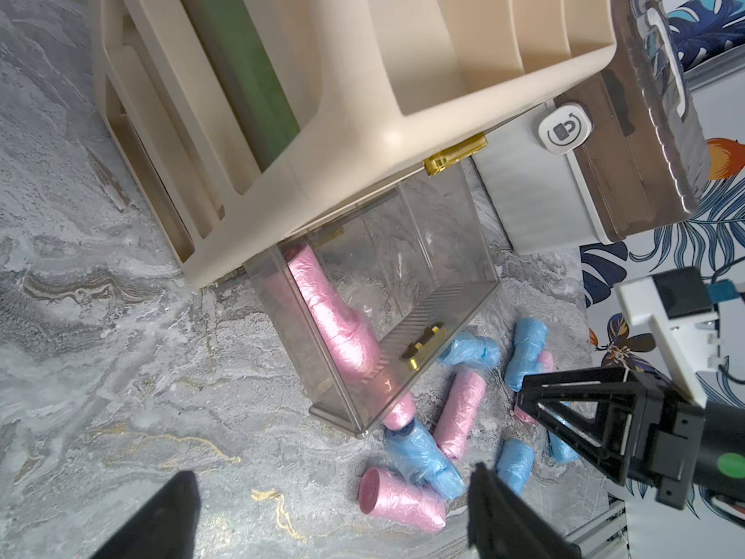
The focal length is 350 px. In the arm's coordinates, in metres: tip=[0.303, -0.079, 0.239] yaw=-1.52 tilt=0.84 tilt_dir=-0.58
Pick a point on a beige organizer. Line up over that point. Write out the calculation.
Beige organizer: pixel (366, 81)
Spot straight below the gripper: (182, 406)
Error right in the image ≈ -0.008 m (measured in the arm's xy plane; from this camera angle, the point appears right of the landing spot)
Error up in the image ≈ 0.097 m
Image right, in the arm's axes = (cos(yaw), sin(yaw)) = (cos(-1.52), sin(-1.52)) = (0.051, -0.999)
Image up, in the arm's axes = (-sin(yaw), cos(yaw)) = (0.999, 0.051)
Move = error right × image right + error up × image up = -0.008 × (0.051, -0.999) + 0.097 × (0.999, 0.051) = (0.096, 0.013) m
Target = tip + move = (0.303, -0.079) + (0.096, 0.013) = (0.399, -0.066) m
Distance to move = √(0.096² + 0.013²) = 0.097 m
Lined up before moving (within 0.02 m)? 0.097 ≥ 0.02, so no
